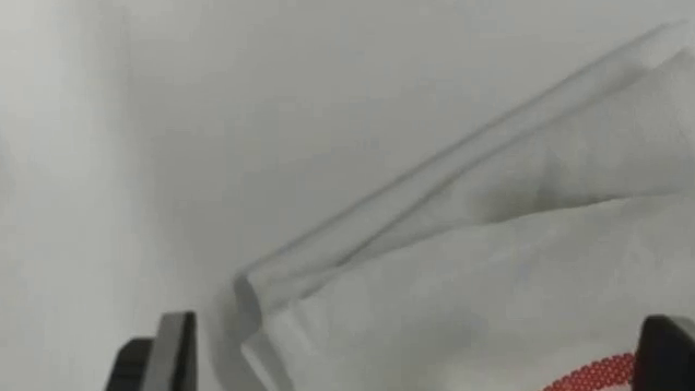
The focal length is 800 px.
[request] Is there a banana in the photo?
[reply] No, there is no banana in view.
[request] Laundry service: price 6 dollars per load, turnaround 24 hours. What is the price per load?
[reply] 6 dollars
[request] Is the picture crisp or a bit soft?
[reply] A bit soft
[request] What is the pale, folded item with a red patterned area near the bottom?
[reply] A piece of fabric
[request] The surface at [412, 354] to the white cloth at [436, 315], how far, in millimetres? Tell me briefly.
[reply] Close to 12 mm.
